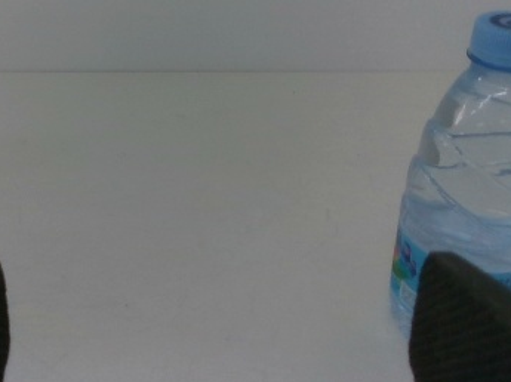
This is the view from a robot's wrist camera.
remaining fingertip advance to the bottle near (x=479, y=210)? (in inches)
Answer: Approximately 5.6 in
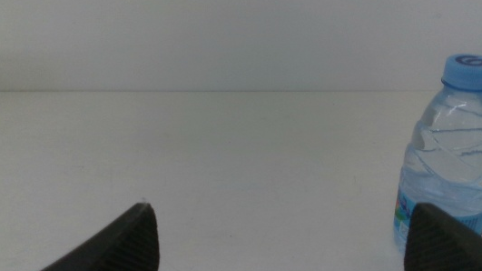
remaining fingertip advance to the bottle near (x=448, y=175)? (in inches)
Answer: Approximately 5.6 in
